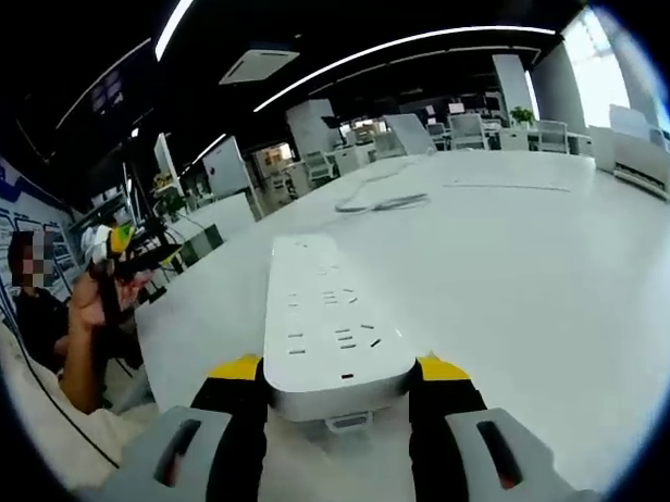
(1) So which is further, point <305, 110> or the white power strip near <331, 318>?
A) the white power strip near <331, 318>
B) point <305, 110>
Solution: B
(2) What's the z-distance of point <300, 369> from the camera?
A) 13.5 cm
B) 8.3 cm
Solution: B
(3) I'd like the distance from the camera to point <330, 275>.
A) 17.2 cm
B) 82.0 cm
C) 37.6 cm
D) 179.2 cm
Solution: A
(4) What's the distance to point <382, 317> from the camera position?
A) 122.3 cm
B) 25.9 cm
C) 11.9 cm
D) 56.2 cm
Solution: C
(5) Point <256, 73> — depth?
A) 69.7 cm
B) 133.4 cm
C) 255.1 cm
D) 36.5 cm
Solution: C
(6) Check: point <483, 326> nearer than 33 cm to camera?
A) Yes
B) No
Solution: A
